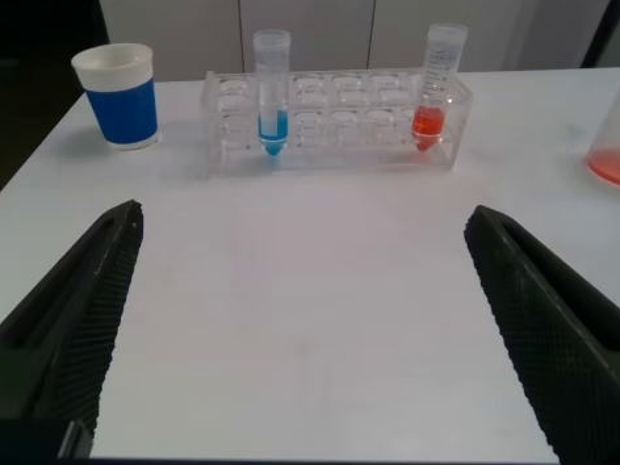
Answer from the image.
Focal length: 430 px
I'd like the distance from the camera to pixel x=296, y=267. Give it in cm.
about 31.9 centimetres

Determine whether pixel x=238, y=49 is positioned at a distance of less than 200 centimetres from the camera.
yes

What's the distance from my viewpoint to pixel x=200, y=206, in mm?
about 371 millimetres

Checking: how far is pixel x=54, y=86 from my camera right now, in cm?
about 243.3 centimetres

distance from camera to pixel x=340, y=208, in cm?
about 37.6 centimetres

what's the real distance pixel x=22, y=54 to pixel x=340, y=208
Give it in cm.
about 344.4 centimetres

